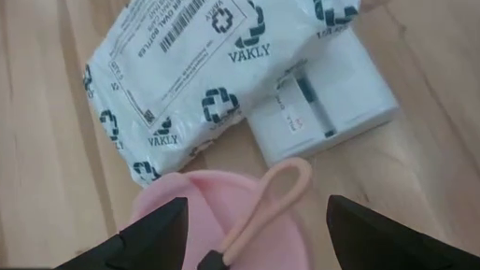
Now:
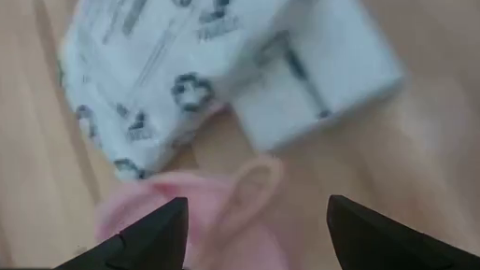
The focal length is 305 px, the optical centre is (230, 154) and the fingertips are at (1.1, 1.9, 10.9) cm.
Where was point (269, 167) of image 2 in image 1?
[298, 167]
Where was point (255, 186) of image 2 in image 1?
[283, 184]
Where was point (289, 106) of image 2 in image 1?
[300, 124]
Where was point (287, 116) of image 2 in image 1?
[297, 132]
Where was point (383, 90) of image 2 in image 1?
[382, 116]
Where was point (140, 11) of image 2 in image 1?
[180, 32]
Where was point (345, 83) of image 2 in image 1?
[349, 107]
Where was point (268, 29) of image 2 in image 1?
[293, 57]
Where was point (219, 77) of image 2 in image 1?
[246, 93]
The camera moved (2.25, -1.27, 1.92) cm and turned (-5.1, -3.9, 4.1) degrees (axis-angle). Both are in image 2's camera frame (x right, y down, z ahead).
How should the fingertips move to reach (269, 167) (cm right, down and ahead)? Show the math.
Same point in image 1: (298, 167)
Lens distortion: small
With the camera's turn undone = (298, 167) rotated by (5.1, 3.9, -4.1) degrees = (320, 134)
Parallax in x = 320 - 269 = 51 px
Pixels from centre = 320 - 230 = 90 px
Depth = (focal length × move right - pixels from centre × move ahead) / parallax = (305 × 2.25 - 90 × 1.92) / 51 = (686.25 - 172.8) / 51 = 513.45 / 51 = 10.1 cm
Right of the camera = (x - centre x) × depth / focal length = (269 - 230) × 10.1 / 305 = 1.3 cm
Down from the camera = (y - centre y) × depth / focal length = (167 - 154) × 10.1 / 305 = 0.4 cm
Offset = (right, down, depth) - fingertips = (1.3, 0.4, 10.1) - (1.1, 1.9, 10.9) = (0.2, -1.5, -0.8) cm
Is that point where the fingertips would close? maybe
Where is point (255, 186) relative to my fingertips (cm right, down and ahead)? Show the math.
Same point in image 1: (283, 184)
Lens distortion: small
With the camera's turn undone = (283, 184) rotated by (5.1, 3.9, -4.1) degrees = (305, 152)
Parallax in x = 305 - 255 = 50 px
Pixels from centre = 305 - 230 = 75 px
Depth = (focal length × move right - pixels from centre × move ahead) / parallax = (305 × 2.25 - 75 × 1.92) / 50 = (686.25 - 144) / 50 = 542.25 / 50 = 10.8 cm
Right of the camera = (x - centre x) × depth / focal length = (255 - 230) × 10.8 / 305 = 0.9 cm
Down from the camera = (y - centre y) × depth / focal length = (186 - 154) × 10.8 / 305 = 1.1 cm
Offset = (right, down, depth) - fingertips = (0.9, 1.1, 10.8) - (1.1, 1.9, 10.9) = (-0.2, -0.8, -0.1) cm
Is that point where the fingertips would close? yes
